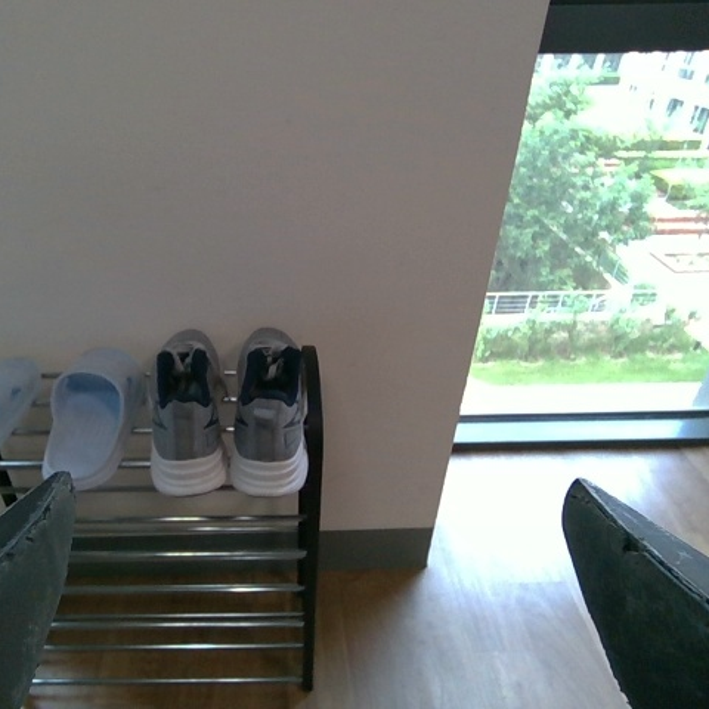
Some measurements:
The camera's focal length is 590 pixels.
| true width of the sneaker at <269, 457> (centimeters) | 7 |
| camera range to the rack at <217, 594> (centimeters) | 96 |
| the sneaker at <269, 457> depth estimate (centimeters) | 58 |
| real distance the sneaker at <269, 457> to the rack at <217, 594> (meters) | 0.48 |
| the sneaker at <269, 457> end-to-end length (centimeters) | 18 |
